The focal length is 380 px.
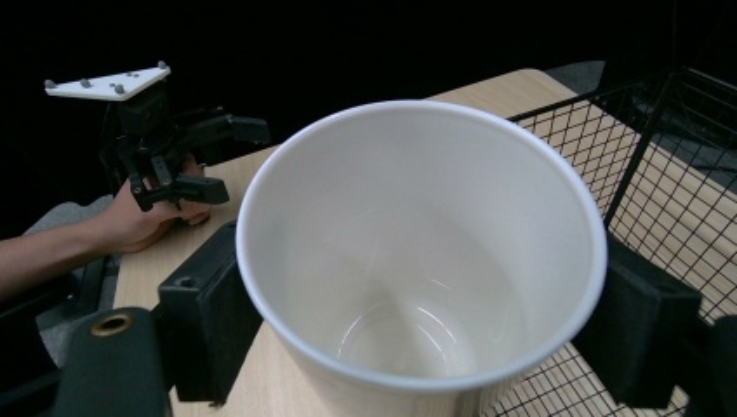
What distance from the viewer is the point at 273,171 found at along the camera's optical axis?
0.265 ft

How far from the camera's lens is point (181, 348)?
0.07 metres

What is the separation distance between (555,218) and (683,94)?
68.35 inches

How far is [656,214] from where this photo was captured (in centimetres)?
35.7

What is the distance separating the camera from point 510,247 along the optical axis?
0.10m

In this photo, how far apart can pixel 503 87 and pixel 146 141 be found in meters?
0.46

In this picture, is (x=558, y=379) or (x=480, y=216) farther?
(x=558, y=379)

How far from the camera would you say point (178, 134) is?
361mm

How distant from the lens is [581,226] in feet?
0.24

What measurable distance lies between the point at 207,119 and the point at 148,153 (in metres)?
0.07

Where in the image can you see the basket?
(661, 174)

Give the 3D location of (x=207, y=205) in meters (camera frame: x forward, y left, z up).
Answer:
(0.403, 0.171, 0.002)

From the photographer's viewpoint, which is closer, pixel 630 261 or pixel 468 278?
pixel 630 261

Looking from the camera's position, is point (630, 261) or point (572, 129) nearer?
point (630, 261)

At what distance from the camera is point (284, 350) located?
0.32m

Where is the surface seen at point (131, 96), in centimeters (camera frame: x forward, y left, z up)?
(31.7, 20.0, 9.4)

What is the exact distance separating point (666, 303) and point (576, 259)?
1.6 cm

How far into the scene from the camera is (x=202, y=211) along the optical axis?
40.3cm

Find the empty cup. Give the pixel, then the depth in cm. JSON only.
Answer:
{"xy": [418, 261], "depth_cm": 12.5}
